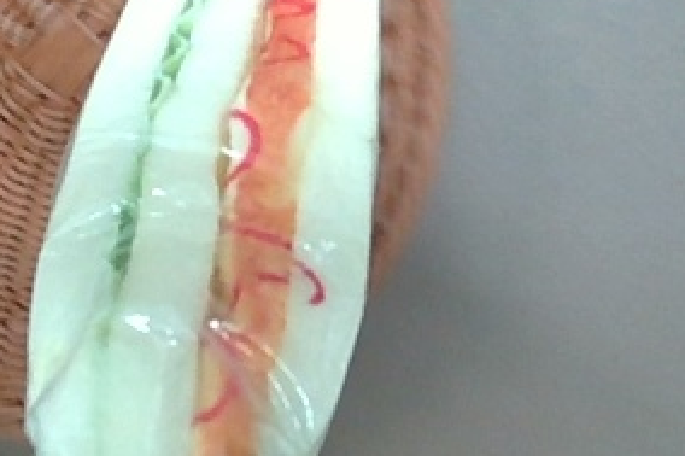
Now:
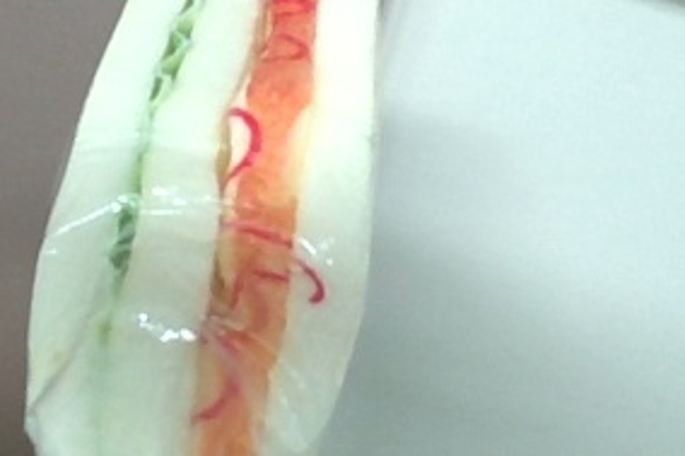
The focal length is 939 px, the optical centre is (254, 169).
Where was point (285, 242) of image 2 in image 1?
moved
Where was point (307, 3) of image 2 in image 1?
moved
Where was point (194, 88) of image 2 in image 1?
moved
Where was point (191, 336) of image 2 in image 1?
moved
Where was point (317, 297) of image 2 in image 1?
moved
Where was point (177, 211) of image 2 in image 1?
moved
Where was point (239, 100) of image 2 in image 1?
moved
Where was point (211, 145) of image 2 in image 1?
moved
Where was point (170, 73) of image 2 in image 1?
moved
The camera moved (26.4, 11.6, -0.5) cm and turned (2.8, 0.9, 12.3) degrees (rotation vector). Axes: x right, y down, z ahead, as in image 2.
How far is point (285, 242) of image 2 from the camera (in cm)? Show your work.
In image 1: it moved, so can't triangulate
Depth by eye ≈ 14.4 cm
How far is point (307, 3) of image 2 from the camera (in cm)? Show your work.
In image 1: it moved, so can't triangulate
Depth by eye ≈ 18.1 cm
